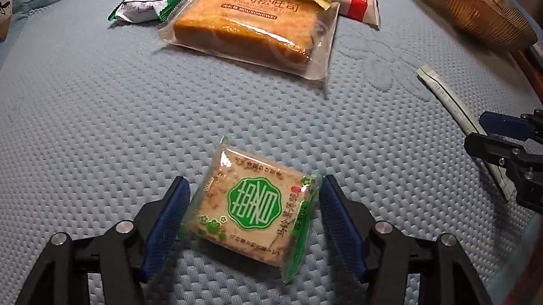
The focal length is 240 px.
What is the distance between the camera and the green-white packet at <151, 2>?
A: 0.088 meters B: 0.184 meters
B
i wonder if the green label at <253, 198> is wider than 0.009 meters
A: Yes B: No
A
